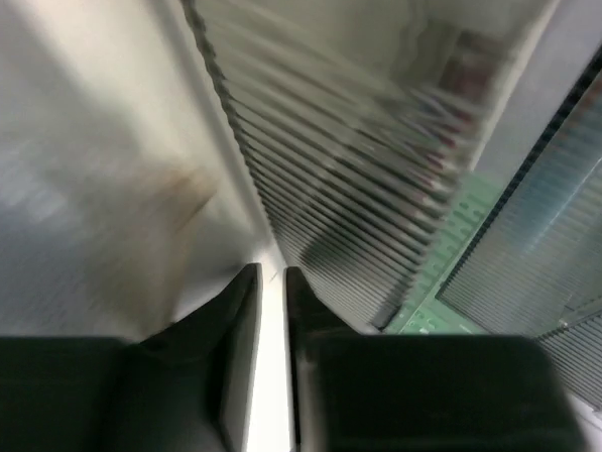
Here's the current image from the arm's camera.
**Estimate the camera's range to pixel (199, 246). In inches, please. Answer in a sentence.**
Pixel (199, 246) lies at roughly 4.8 inches from the camera.

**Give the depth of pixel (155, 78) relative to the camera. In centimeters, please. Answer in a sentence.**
The camera sees pixel (155, 78) at a depth of 8.6 centimeters.

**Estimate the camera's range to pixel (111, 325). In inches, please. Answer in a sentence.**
The distance between the lens and pixel (111, 325) is 4.1 inches.

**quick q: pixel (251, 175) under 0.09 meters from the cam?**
No.

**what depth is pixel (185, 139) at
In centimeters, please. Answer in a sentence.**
Pixel (185, 139) has a depth from the camera of 10.1 centimeters.

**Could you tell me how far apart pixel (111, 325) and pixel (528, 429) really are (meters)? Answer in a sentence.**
The real-world distance between pixel (111, 325) and pixel (528, 429) is approximately 0.102 meters.

